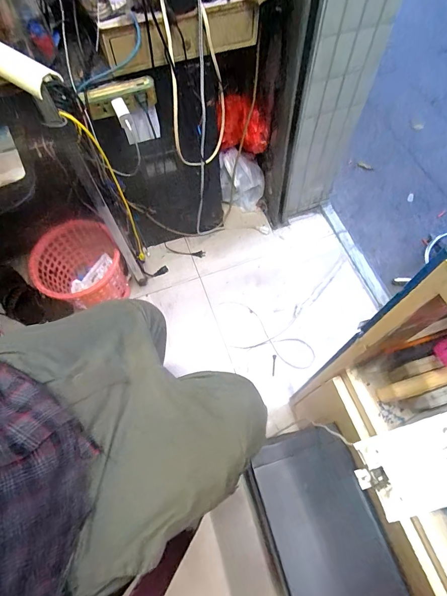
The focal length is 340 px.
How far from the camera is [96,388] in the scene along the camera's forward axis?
1.722ft

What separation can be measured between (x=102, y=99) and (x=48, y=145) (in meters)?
0.187

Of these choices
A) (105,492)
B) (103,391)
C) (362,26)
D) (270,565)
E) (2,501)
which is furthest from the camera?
(270,565)

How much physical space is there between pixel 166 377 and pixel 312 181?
99.0 centimetres

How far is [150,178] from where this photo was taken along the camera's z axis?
1.061m

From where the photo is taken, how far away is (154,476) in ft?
1.473

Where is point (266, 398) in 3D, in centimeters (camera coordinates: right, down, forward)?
(13.7, 32.6, 108.9)

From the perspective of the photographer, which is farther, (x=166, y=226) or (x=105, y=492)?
(x=166, y=226)

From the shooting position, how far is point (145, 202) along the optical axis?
112.4 cm

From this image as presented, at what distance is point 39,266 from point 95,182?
0.335m

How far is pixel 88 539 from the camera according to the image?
40.2 centimetres

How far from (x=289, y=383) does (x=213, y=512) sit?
0.463 m

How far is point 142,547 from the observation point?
0.421 meters

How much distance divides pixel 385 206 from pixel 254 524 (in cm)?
139.7

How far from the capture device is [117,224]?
1177 mm

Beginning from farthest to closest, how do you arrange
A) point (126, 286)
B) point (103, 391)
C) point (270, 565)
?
1. point (126, 286)
2. point (270, 565)
3. point (103, 391)

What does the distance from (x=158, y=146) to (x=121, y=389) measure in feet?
2.283

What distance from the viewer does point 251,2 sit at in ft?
2.279

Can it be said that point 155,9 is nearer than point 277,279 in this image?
Yes

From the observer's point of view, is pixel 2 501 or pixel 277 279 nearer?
pixel 2 501

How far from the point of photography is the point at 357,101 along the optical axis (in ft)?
3.227

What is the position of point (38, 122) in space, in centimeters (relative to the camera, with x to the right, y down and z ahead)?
(-35.2, -33.3, 64.0)

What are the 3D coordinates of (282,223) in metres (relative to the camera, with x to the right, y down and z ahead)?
(0.246, -0.309, 1.404)
